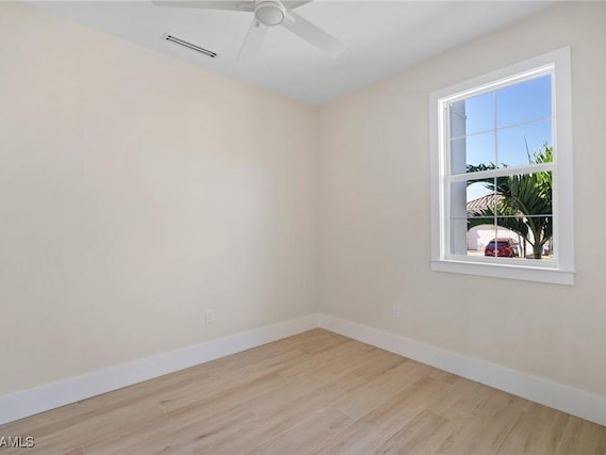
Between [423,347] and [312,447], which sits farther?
[423,347]

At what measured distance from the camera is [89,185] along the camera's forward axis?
2380mm

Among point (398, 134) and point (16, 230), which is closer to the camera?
point (16, 230)

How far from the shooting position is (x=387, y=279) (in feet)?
10.6

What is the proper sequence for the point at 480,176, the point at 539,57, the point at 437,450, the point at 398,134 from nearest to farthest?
1. the point at 437,450
2. the point at 539,57
3. the point at 480,176
4. the point at 398,134

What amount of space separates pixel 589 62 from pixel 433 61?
1129 millimetres

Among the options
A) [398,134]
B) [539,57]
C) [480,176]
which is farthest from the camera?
[398,134]

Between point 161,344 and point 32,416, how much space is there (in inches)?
35.1

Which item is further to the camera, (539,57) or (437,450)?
(539,57)

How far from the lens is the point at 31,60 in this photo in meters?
2.15

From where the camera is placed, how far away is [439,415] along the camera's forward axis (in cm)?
211

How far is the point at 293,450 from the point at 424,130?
273 cm

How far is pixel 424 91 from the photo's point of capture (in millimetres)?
2922

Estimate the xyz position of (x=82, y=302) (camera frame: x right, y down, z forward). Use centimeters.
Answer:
(-165, 56, 234)

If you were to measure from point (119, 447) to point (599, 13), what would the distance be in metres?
3.97

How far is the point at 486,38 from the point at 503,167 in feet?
3.40

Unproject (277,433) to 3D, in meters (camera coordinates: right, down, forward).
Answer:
(-0.16, 1.28, 1.95)

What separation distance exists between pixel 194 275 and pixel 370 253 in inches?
71.5

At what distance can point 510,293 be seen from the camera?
7.88 ft

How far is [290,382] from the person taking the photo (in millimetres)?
2574

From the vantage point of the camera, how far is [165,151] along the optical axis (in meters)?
2.76

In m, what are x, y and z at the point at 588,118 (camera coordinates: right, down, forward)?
(1.87, -0.71, 2.06)

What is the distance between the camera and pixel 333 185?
3.81 metres
